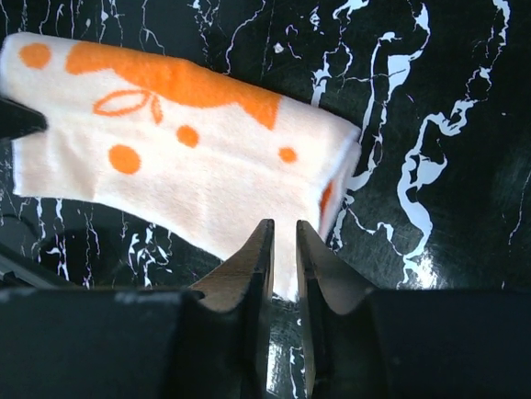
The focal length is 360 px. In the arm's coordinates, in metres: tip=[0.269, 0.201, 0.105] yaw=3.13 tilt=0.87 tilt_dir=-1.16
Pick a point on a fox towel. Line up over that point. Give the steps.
Fox towel: pixel (161, 139)
Going straight down, the gripper lands at: (349, 198)
Offset right in the picture ≈ -0.121 m
Offset up in the picture ≈ 0.040 m
Picture right, in the arm's axes = (cos(yaw), sin(yaw)) = (cos(3.13), sin(3.13)) = (-1.000, 0.012)
Picture up, in the arm's axes = (-sin(yaw), cos(yaw)) = (-0.012, -1.000)
Move = offset right × picture right + offset up × picture up = -0.121 × (-1.000, 0.012) + 0.040 × (-0.012, -1.000) = (0.121, -0.041) m
Goal = tip + move = (0.269, 0.201) + (0.121, -0.041) = (0.390, 0.160) m
Distance to move = √(0.121² + (-0.041)²) = 0.128 m
Lined up before moving (within 0.02 m)? 0.128 ≥ 0.02, so no
